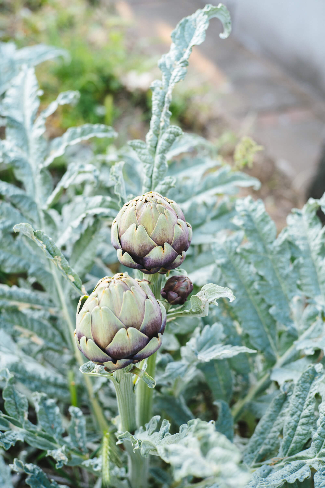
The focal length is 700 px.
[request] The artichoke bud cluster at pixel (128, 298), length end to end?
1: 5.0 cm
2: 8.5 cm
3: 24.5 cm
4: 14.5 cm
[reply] 4
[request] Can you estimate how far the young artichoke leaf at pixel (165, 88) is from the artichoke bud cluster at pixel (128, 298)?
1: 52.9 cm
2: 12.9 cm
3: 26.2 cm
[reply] 3
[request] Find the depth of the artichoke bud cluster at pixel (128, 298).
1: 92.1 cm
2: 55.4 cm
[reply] 2
